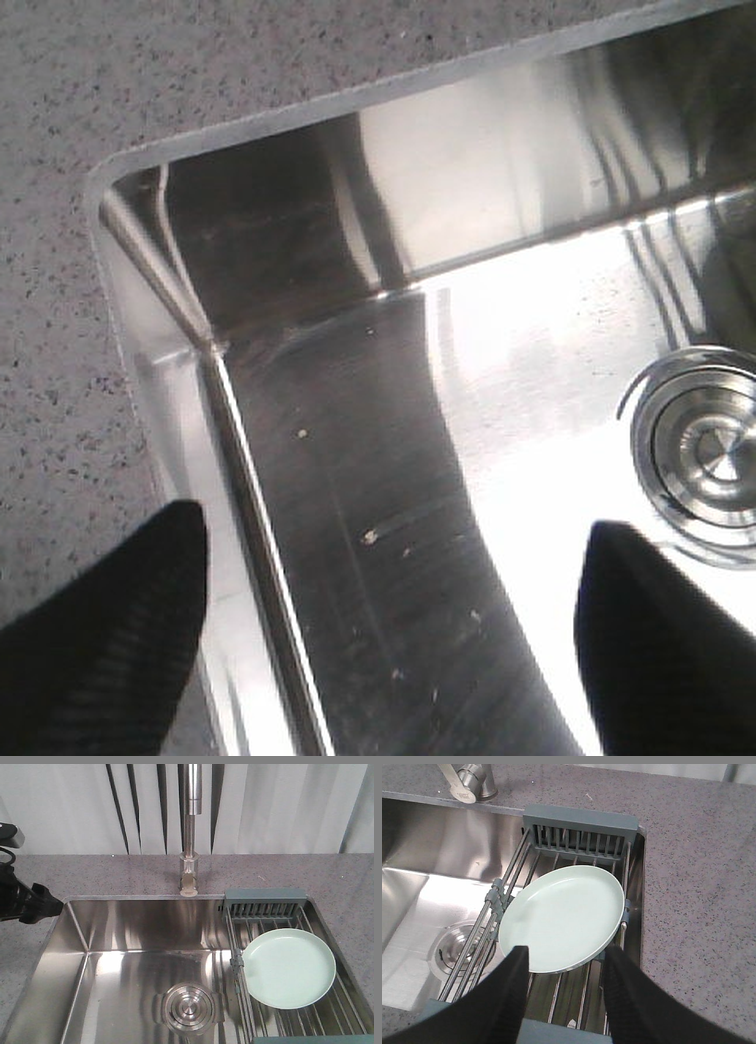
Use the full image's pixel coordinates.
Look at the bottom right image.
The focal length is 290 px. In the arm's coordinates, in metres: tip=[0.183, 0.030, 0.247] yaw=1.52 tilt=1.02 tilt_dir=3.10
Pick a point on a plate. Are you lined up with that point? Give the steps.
Plate: pixel (564, 918)
Going straight down, the gripper lands at: (566, 1040)
Error right in the image ≈ -0.005 m
Error up in the image ≈ 0.155 m
Image right, in the arm's axes = (cos(yaw), sin(yaw)) = (cos(1.52), sin(1.52)) = (0.051, 0.999)
Image up, in the arm's axes = (-sin(yaw), cos(yaw)) = (-0.999, 0.051)
Move = error right × image right + error up × image up = -0.005 × (0.051, 0.999) + 0.155 × (-0.999, 0.051) = (-0.155, 0.003) m
Target = tip + move = (0.183, 0.030) + (-0.155, 0.003) = (0.028, 0.033) m
Length of the move = √((-0.155)² + 0.003²) = 0.155 m
Lined up (within 0.02 m)? 0.155 ≥ 0.02, so no
